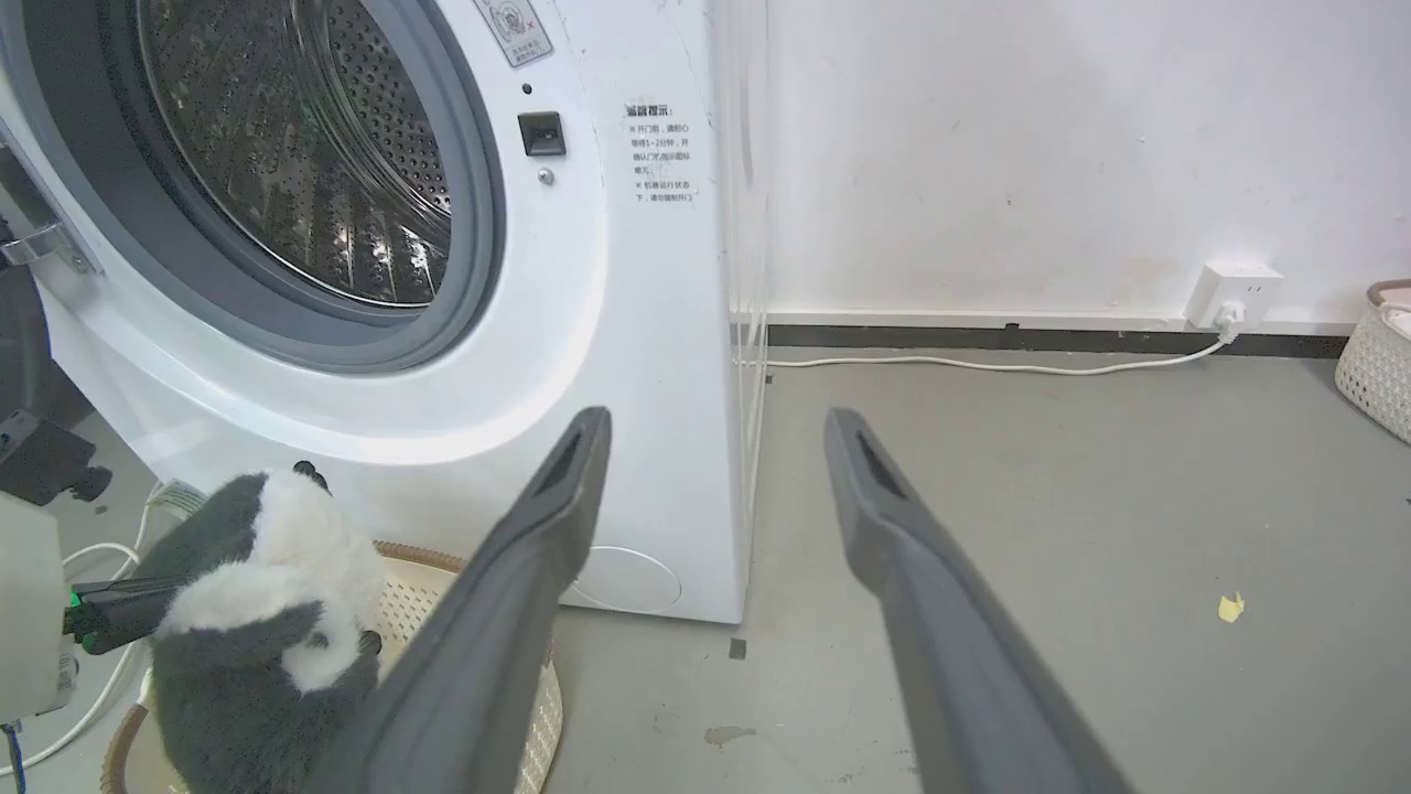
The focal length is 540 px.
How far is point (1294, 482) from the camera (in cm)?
63.6
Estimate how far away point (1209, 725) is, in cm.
45.1
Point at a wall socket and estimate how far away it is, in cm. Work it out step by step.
Location: (1237, 279)
Opposite edges: (1197, 281), (1266, 311)
Size in the image = √((1266 − 1197)² + (311 − 281)²) = 75 px
Real size ≈ 11.0 cm
Distance from the camera = focal length × real size / size in the image = 540 × 11.0 / 75 = 79.2 cm
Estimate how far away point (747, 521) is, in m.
0.529
